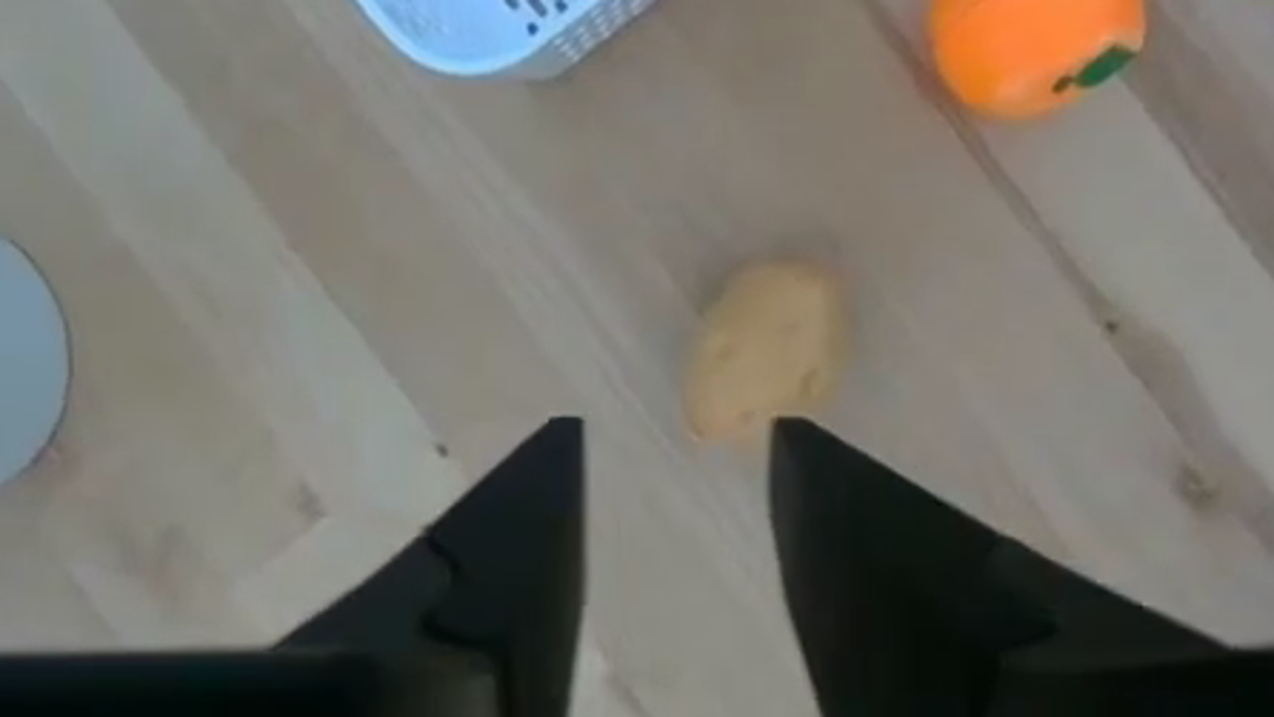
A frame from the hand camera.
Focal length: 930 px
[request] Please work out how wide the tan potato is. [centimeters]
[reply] Approximately 4.3cm
